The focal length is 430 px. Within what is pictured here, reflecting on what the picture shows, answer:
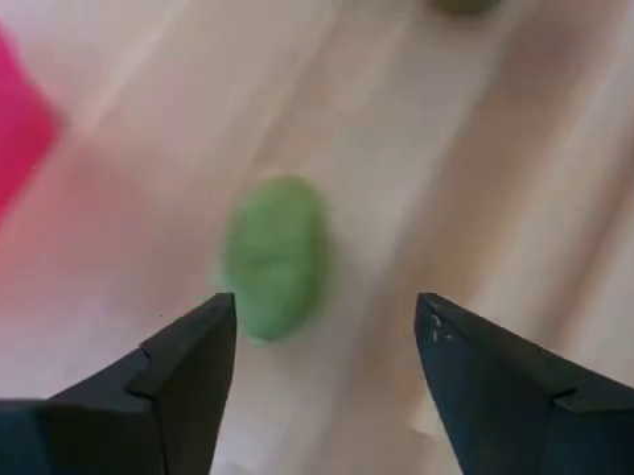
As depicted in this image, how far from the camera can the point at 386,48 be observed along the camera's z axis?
204mm

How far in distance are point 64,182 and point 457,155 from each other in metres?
0.174

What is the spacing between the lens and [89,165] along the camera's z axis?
0.177 meters

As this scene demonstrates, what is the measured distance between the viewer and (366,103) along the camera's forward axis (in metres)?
0.198

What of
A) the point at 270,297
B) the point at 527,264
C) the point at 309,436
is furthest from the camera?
the point at 527,264

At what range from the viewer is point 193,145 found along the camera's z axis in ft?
0.605

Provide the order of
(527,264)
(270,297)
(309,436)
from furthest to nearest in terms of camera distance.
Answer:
(527,264) > (309,436) > (270,297)

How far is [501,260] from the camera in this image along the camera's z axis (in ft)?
0.642

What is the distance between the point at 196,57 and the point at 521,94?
15.4cm

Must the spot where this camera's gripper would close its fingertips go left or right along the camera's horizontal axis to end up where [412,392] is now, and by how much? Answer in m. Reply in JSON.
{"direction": "right", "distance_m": 0.036}

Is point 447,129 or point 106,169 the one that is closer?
point 106,169

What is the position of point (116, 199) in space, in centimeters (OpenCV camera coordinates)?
(-8.5, -1.6, 17.6)

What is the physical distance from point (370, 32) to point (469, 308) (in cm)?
13.5

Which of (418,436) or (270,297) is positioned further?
(418,436)

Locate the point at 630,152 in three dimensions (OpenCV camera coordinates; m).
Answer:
(0.150, -0.041, 0.213)

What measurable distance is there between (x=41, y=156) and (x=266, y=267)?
0.370 ft

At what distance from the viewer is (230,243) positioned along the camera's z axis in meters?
0.144

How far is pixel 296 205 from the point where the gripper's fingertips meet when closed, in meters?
0.052

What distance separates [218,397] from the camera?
87mm

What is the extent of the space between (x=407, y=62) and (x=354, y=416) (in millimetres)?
161

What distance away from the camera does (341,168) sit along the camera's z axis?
0.192 metres

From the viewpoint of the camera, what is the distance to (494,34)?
0.213 meters

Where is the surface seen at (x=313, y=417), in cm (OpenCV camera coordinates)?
(-0.2, 7.4, 17.5)

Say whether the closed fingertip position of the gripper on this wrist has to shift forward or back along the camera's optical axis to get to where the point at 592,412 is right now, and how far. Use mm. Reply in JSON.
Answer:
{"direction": "back", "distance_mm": 55}

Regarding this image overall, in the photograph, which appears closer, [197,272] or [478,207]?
[197,272]

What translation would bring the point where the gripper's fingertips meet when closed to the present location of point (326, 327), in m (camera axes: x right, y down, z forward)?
(0.000, 0.018, 0.071)

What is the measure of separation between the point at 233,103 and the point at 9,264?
115mm
